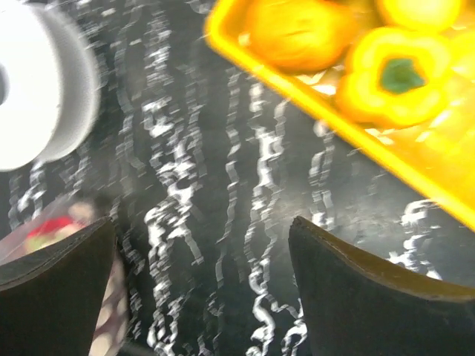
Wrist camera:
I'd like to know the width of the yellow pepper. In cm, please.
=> approximately 6.6 centimetres
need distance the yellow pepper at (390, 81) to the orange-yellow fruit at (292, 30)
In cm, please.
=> approximately 8.5 centimetres
